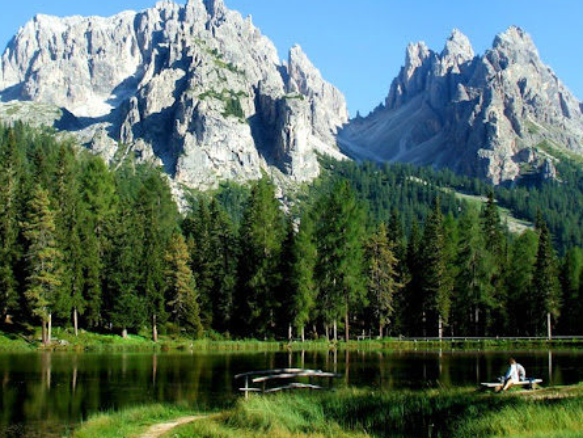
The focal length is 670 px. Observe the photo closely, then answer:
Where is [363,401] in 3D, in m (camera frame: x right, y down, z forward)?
(2.78, 7.08, 26.08)

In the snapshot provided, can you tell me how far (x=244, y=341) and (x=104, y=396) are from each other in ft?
153

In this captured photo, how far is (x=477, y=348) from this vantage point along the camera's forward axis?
80.0 m

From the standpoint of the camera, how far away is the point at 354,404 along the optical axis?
84.8 ft

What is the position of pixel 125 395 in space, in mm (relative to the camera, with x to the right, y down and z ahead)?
(-8520, 9020, 33988)

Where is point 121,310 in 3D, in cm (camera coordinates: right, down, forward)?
(-1958, 1047, 7638)

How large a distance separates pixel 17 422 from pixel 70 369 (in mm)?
22924

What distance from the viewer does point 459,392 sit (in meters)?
28.2

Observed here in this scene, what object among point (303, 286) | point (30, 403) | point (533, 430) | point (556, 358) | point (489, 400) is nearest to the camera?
point (533, 430)

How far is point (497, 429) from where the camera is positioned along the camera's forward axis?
2072cm

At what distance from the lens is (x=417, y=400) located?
25156 millimetres

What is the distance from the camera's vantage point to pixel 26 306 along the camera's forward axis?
7133 centimetres

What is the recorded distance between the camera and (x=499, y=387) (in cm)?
3044

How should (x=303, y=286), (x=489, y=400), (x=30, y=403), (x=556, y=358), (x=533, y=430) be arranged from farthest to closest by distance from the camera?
(x=303, y=286), (x=556, y=358), (x=30, y=403), (x=489, y=400), (x=533, y=430)

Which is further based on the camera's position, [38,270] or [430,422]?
[38,270]

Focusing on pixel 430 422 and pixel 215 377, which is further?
pixel 215 377

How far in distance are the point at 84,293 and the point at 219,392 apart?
45613mm

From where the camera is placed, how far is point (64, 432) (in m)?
24.0

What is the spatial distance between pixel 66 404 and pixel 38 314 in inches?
1605

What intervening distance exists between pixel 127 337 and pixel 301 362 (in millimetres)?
29791

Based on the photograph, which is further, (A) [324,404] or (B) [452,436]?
(A) [324,404]

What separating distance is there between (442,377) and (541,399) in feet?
68.7

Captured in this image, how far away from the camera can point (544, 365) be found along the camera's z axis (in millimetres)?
54930
